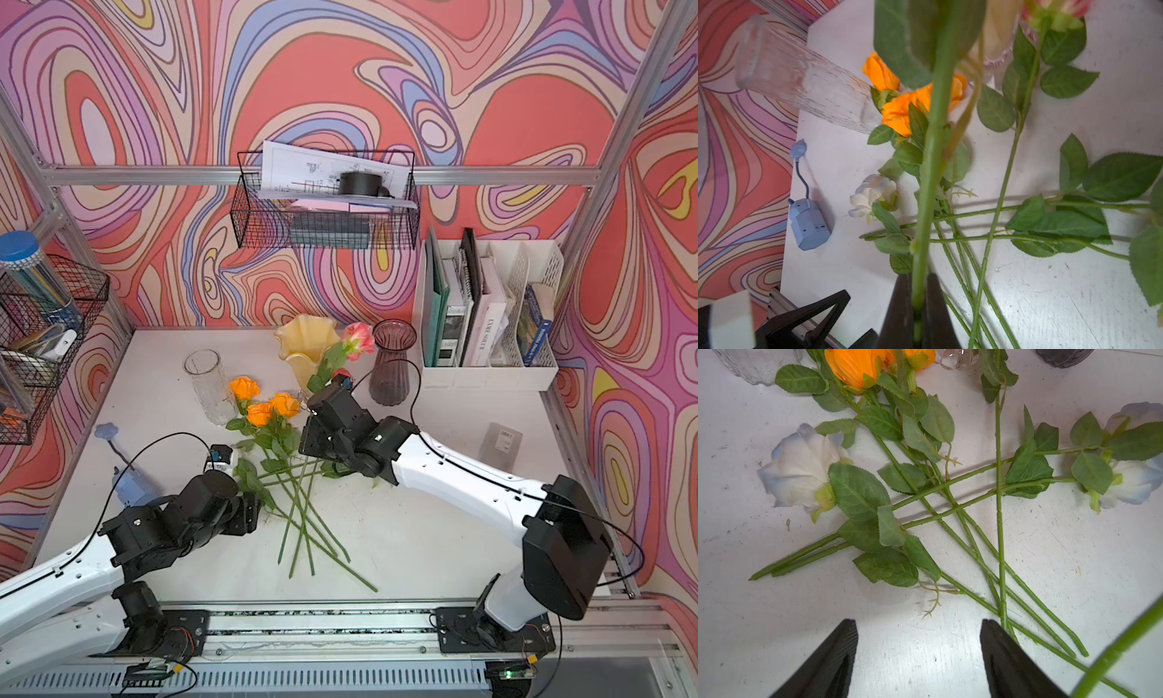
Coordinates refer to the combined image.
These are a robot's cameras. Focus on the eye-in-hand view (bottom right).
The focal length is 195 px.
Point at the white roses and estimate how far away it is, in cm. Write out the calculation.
Pixel: (802, 468)
Opposite edges: (789, 506), (818, 434)
Size in pixels = sqrt((818 - 789)^2 + (506 - 434)^2) = 78 px
Real size: about 5.6 cm
Distance from the camera = focal length * real size / size in pixels = 195 * 5.6 / 78 = 14.0 cm
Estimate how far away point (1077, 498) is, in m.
0.26
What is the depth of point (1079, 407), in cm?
29.7
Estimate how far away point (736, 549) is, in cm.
16.9
